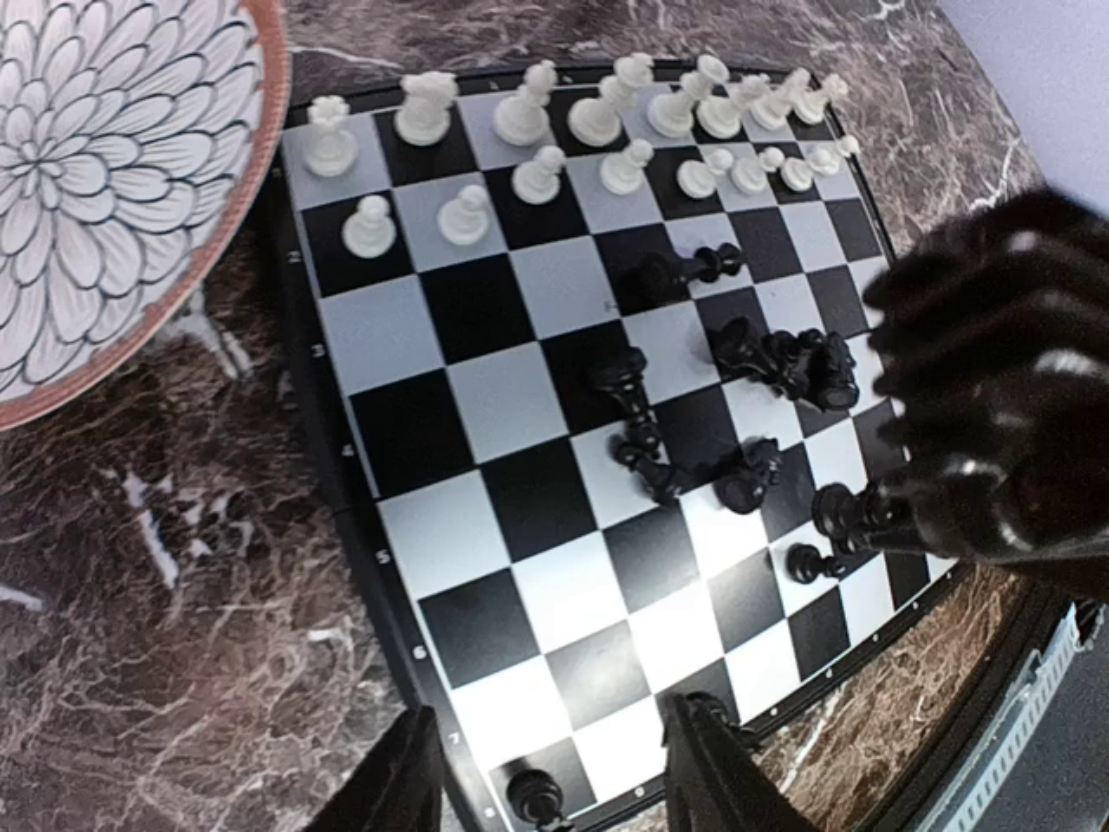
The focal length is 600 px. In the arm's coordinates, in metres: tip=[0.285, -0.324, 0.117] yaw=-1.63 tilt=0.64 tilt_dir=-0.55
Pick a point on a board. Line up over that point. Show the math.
Board: at (541, 598)
Going straight down, the gripper lands at: (458, 634)
Gap right in the picture ≈ 0.026 m
Gap up in the picture ≈ 0.010 m
Picture right, in the arm's axes = (cos(yaw), sin(yaw)) = (cos(-1.63), sin(-1.63)) = (-0.059, -0.998)
Picture up, in the arm's axes = (-sin(yaw), cos(yaw)) = (0.998, -0.059)
Move = gap right * picture right + gap up * picture up = 0.026 * (-0.059, -0.998) + 0.010 * (0.998, -0.059) = (0.008, -0.027) m
Goal = tip + move = (0.285, -0.324) + (0.008, -0.027) = (0.293, -0.351) m
Distance to move = sqrt(0.008^2 + (-0.027)^2) = 0.028 m
Already lined up (within 0.02 m)? 0.028 >= 0.02, so no
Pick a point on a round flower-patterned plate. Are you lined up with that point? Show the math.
Round flower-patterned plate: at (144, 104)
Going straight down, the gripper lands at: (458, 634)
Gap right in the picture ≈ -0.123 m
Gap up in the picture ≈ 0.180 m
Picture right, in the arm's axes = (cos(yaw), sin(yaw)) = (cos(-1.63), sin(-1.63)) = (-0.059, -0.998)
Picture up, in the arm's axes = (-sin(yaw), cos(yaw)) = (0.998, -0.059)
Move = gap right * picture right + gap up * picture up = -0.123 * (-0.059, -0.998) + 0.180 * (0.998, -0.059) = (0.187, 0.112) m
Goal = tip + move = (0.285, -0.324) + (0.187, 0.112) = (0.472, -0.212) m
Distance to move = sqrt(0.187^2 + 0.112^2) = 0.218 m
Lined up (within 0.02 m)? 0.218 >= 0.02, so no
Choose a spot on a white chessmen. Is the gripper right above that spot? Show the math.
White chessmen: at (522, 120)
Going straight down, the gripper lands at: (458, 634)
Gap right in the picture ≈ 0.018 m
Gap up in the picture ≈ 0.169 m
Picture right, in the arm's axes = (cos(yaw), sin(yaw)) = (cos(-1.63), sin(-1.63)) = (-0.059, -0.998)
Picture up, in the arm's axes = (-sin(yaw), cos(yaw)) = (0.998, -0.059)
Move = gap right * picture right + gap up * picture up = 0.018 * (-0.059, -0.998) + 0.169 * (0.998, -0.059) = (0.168, -0.028) m
Goal = tip + move = (0.285, -0.324) + (0.168, -0.028) = (0.453, -0.352) m
Distance to move = sqrt(0.168^2 + (-0.028)^2) = 0.170 m
Lined up (within 0.02 m)? 0.170 >= 0.02, so no
